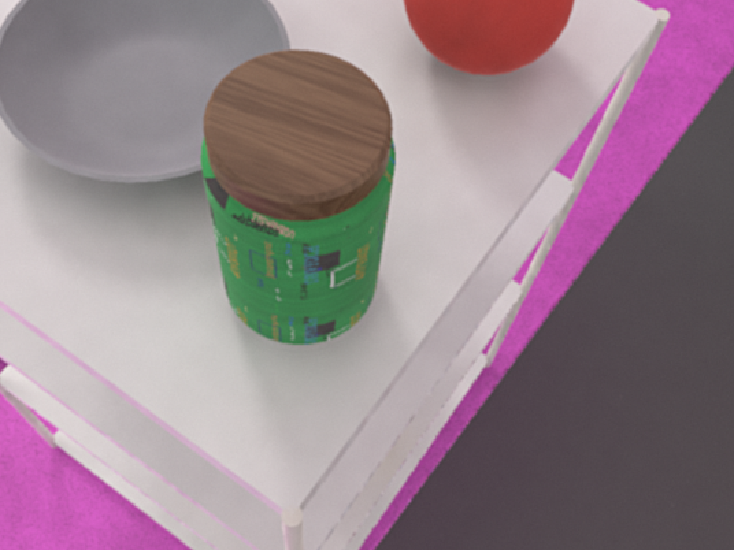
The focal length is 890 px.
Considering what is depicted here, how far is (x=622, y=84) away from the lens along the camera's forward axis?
1.750ft

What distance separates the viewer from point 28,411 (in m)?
0.800

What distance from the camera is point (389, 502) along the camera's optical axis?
874 mm

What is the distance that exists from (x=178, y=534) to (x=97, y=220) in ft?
1.721

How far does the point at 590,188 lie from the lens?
1074 mm

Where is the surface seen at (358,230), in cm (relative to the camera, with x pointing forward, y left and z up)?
(30.3, 0.3, 1.5)

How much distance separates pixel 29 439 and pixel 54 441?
34 mm

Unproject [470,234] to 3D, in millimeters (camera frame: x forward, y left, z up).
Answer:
(413, -48, 19)

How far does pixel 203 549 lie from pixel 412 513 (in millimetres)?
1033

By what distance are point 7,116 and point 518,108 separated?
0.791ft

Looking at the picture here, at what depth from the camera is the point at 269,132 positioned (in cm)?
28.8

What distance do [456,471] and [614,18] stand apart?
1494 mm

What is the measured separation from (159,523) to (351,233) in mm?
640

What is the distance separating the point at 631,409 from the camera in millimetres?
1949

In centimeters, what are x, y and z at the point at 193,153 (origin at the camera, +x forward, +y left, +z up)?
(41.3, 8.0, 5.6)

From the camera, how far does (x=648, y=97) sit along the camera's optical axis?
1142 mm

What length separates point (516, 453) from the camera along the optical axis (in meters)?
1.890

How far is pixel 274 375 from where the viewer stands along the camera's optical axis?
37.6 centimetres
